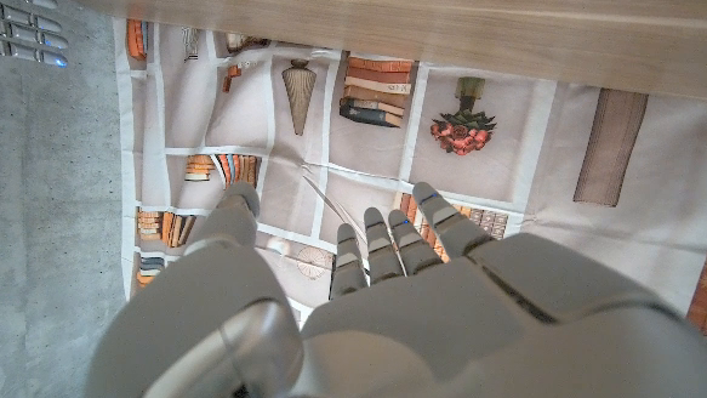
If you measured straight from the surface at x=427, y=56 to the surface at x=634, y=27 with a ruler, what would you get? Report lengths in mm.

As the crow flies, the surface at x=427, y=56 to the surface at x=634, y=27 is 243mm.

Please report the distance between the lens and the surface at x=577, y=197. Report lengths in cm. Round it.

Along the camera's viewing axis, the surface at x=577, y=197 is 41cm out.

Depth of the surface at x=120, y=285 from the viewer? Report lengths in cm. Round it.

The surface at x=120, y=285 sits 94cm from the camera.

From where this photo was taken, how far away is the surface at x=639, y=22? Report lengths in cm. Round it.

The range from the camera to the surface at x=639, y=22 is 25cm.

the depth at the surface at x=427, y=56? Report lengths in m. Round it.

The camera is separated from the surface at x=427, y=56 by 0.45m.

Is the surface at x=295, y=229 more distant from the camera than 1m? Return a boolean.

false

